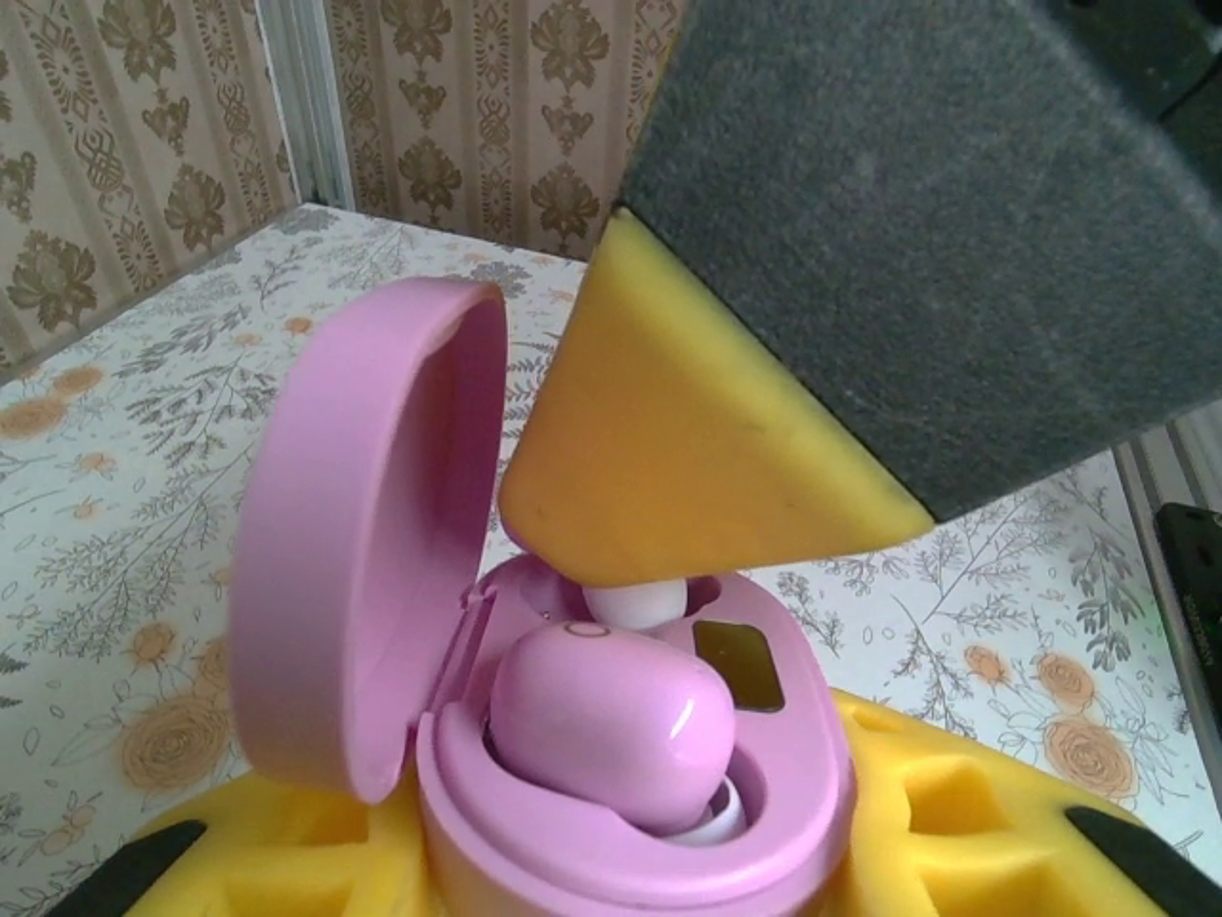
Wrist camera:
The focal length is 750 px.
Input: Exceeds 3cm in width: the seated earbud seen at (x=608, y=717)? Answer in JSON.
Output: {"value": false}
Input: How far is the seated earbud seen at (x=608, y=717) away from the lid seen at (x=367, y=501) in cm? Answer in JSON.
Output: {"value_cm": 2.5}
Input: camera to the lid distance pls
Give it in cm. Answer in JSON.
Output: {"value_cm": 4.4}
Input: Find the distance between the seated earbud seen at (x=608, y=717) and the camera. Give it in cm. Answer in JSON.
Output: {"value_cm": 5.7}
